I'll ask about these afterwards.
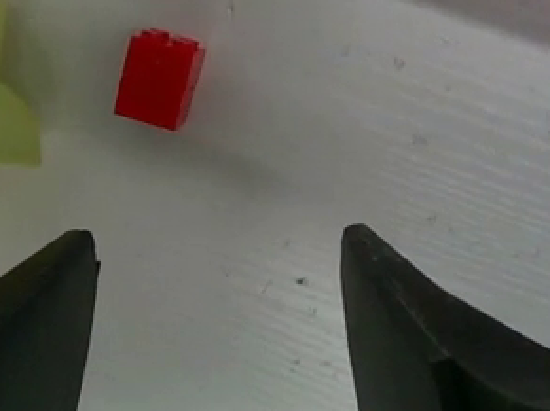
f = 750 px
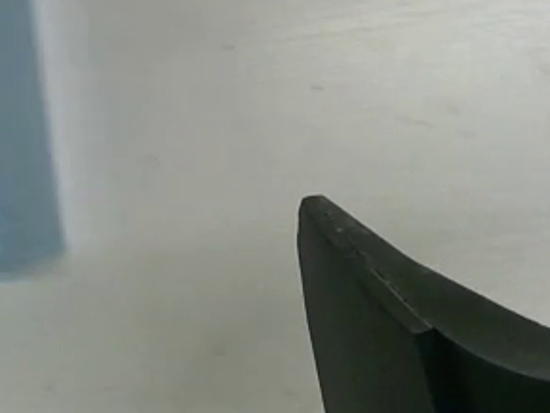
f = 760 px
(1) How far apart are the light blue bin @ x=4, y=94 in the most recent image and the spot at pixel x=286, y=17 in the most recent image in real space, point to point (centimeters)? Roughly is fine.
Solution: 14
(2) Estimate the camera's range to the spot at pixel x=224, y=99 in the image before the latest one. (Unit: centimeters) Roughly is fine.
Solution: 19
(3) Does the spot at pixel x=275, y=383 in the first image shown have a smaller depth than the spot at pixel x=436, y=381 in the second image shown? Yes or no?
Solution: no
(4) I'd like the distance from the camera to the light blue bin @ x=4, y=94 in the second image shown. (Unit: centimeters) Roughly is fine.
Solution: 33
